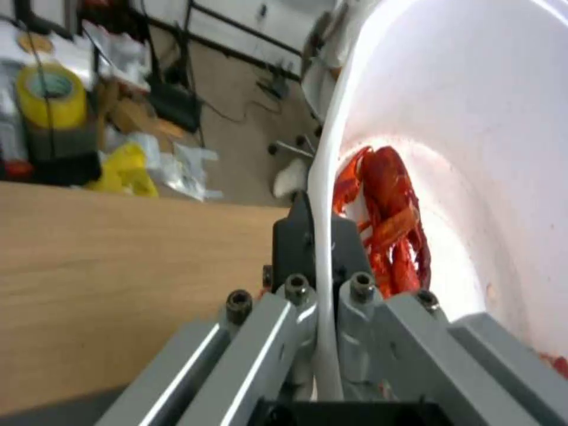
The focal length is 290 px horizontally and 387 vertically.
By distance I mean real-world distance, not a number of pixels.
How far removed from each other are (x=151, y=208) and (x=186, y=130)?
4.674 ft

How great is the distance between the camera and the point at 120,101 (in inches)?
60.40

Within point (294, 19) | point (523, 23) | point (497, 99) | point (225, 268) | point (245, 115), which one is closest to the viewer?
point (523, 23)

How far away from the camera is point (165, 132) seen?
168.7cm

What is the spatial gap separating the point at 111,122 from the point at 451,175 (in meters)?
1.700

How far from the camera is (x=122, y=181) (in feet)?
3.752

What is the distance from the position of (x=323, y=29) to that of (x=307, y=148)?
69.2 centimetres

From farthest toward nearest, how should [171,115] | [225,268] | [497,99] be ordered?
[171,115], [225,268], [497,99]

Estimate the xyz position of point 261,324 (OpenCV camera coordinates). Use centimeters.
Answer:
(-0.6, 2.4, 8.2)

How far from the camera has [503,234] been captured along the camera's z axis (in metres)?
0.224

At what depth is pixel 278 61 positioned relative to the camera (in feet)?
9.615

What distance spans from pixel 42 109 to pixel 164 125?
1.072 meters

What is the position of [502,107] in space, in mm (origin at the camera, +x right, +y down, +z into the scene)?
(157, -57, 205)

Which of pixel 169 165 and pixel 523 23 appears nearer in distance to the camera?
pixel 523 23

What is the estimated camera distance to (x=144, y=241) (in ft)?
1.615

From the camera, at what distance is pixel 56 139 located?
68.7 centimetres

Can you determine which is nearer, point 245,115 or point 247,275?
point 247,275

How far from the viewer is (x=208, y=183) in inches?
69.65

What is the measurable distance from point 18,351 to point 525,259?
20.80 inches

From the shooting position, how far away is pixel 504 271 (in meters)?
0.225

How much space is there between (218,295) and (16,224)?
304 millimetres

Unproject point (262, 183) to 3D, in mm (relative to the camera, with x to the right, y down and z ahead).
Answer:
(-142, -162, 2015)

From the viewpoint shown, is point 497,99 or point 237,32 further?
point 237,32
